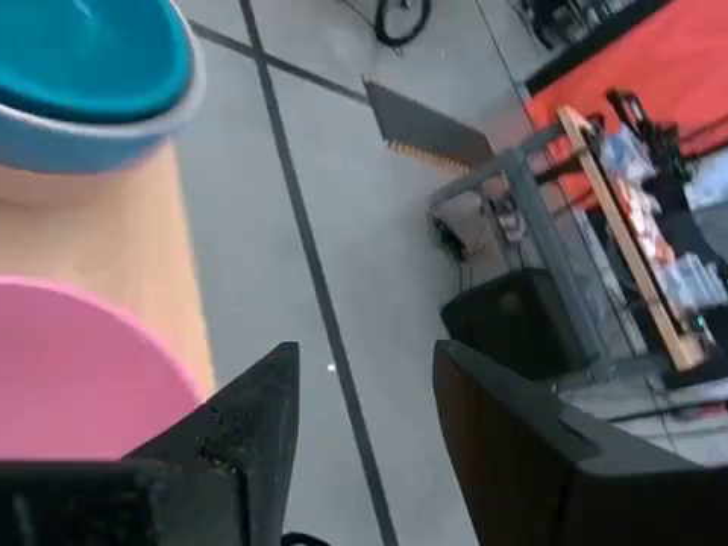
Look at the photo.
Q: Please identify which of the spot at pixel (52, 187) and the spot at pixel (507, 360) is nearest the camera.
A: spot at pixel (52, 187)
Q: Is the spot at pixel (473, 96) nearer than 200 cm to the camera or not?
A: No
Q: How far is the spot at pixel (537, 254) from me, looking through this camera? Measure in centimetres.
A: 251
Q: At what distance from the camera does the spot at pixel (279, 56) appear? Measure in centimetres.
A: 232
Q: More than 370 cm between the camera and the spot at pixel (376, 257)?
A: No
